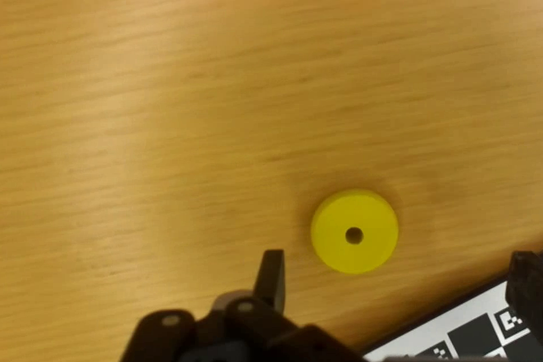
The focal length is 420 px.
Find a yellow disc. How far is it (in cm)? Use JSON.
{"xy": [354, 220], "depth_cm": 17.3}
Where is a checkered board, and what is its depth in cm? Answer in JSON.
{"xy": [475, 328], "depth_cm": 18.7}
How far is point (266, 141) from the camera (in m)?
0.173
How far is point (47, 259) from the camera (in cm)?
18.2
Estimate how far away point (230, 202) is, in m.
0.179
